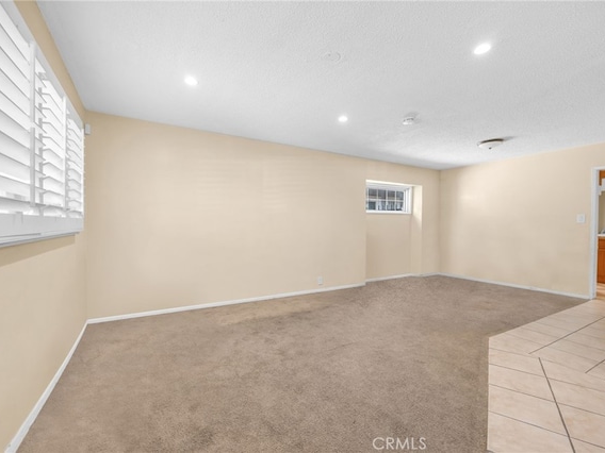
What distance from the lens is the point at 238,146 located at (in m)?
3.86

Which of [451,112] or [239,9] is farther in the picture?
[451,112]

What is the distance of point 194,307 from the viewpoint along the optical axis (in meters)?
3.53

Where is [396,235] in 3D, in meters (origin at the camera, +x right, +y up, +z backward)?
(2.09, -0.20, -6.05)

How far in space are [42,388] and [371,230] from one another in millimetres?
5172

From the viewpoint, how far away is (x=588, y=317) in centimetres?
348

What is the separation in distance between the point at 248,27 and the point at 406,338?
9.87 ft

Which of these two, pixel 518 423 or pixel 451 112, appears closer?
pixel 518 423

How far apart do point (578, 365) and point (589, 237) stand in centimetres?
320

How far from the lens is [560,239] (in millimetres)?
4648

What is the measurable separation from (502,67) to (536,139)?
2.63 meters

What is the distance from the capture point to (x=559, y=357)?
7.86ft

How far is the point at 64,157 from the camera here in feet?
6.39

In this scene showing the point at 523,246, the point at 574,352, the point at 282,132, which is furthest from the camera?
the point at 523,246

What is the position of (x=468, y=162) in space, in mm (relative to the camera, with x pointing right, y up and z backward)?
(3353, 1316, -5563)

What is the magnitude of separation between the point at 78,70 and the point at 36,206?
1.49m

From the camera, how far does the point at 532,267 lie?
4960 millimetres

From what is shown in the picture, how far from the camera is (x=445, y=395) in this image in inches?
72.0

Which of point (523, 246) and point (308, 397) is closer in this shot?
point (308, 397)

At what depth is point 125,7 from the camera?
5.11ft

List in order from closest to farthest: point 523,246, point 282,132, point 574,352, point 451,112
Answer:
point 574,352 → point 451,112 → point 282,132 → point 523,246

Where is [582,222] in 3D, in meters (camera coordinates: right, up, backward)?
(4.44, 0.06, -4.43)

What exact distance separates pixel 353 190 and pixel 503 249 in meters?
3.18
